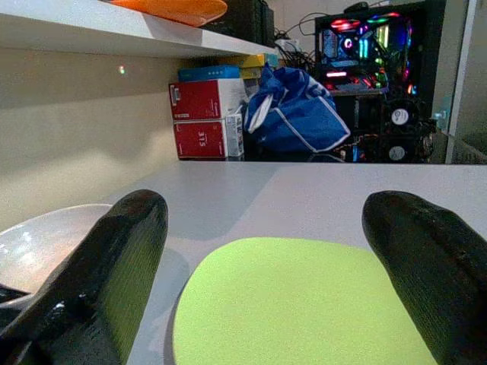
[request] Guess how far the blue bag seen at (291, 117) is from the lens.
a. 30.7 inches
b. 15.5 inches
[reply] a
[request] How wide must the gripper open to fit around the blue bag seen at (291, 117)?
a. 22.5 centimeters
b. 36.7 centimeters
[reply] a
